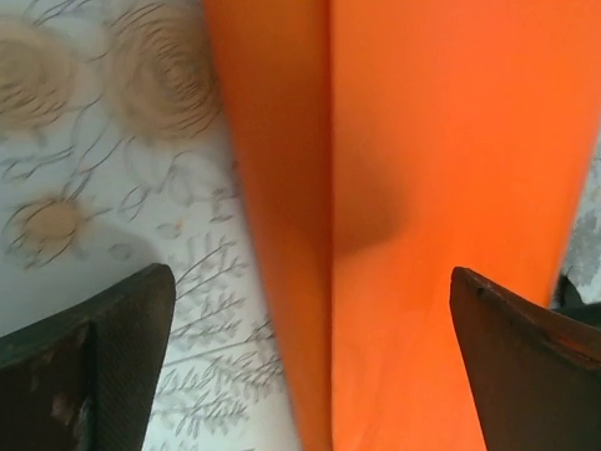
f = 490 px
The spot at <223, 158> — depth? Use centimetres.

I'd estimate 16.0 centimetres.

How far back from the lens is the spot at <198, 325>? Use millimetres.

Roughly 167 millimetres.

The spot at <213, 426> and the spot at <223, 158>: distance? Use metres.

It comes to 0.098 metres.

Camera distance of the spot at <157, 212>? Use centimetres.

It's about 14.9 centimetres away.

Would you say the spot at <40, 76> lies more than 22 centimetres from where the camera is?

No.

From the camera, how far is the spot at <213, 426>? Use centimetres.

18.0 centimetres.

